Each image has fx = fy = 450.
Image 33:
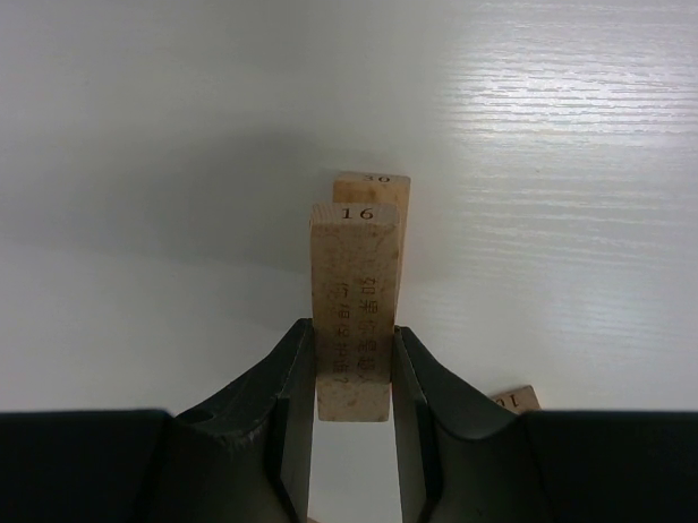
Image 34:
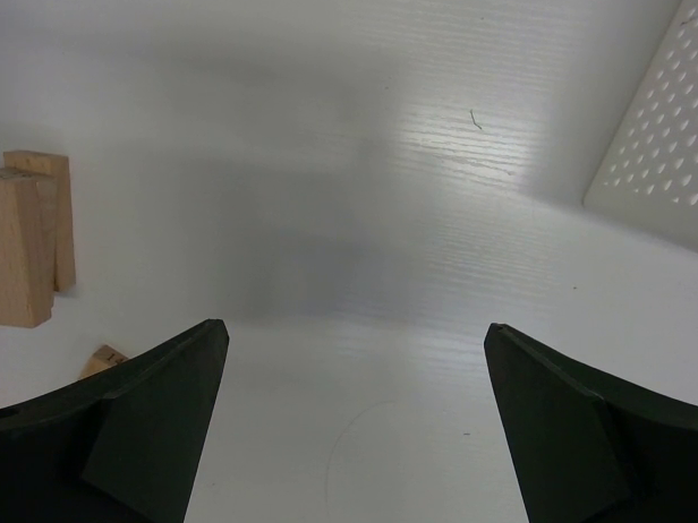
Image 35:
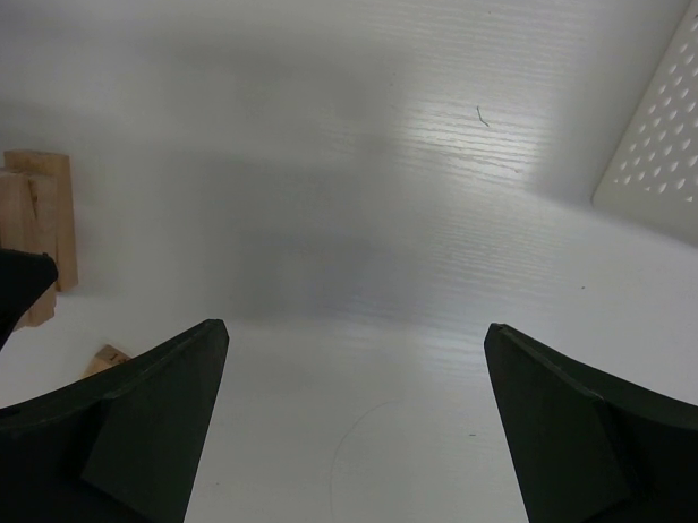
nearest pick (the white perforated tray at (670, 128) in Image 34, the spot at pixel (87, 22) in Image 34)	the white perforated tray at (670, 128) in Image 34
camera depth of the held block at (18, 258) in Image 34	8.6in
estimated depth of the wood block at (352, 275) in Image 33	4.7in
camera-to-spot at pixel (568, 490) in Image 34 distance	3.5in
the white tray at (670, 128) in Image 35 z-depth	7.3in
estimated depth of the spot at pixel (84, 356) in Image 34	11.0in
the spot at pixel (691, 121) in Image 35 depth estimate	6.8in
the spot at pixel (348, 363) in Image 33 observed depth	5.3in
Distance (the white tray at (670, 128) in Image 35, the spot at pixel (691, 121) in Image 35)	0.4in
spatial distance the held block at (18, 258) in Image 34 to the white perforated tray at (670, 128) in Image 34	11.9in
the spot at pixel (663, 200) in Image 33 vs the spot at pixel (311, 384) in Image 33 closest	the spot at pixel (311, 384) in Image 33
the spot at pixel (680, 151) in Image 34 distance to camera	6.8in
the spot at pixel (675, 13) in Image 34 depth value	8.2in
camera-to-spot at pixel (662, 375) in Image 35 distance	10.1in
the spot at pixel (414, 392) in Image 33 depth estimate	3.4in
